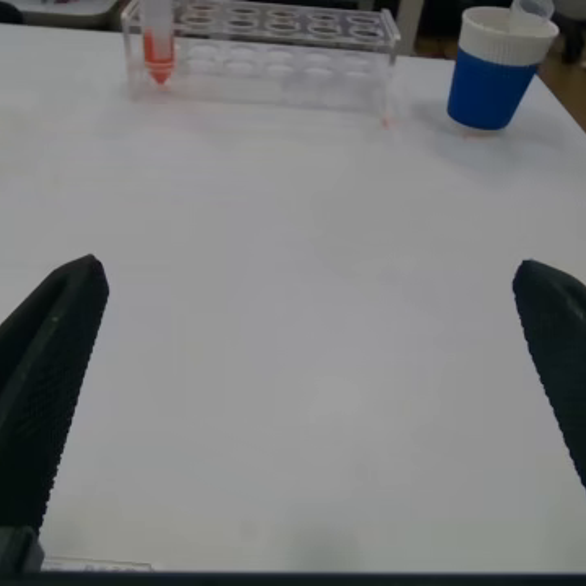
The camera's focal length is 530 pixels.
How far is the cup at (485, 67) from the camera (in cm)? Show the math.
Real span ~ 6.4 cm
Opposite edges: (456, 62), (533, 75)
Span in the image = sqrt((533 - 456)**2 + (75 - 62)**2) = 78 px
Distance = focal length * real span / span in the image = 530 * 6.4 / 78 = 43.5 cm
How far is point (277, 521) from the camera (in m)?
0.224
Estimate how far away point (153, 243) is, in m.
0.348
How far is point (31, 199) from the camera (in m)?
0.373
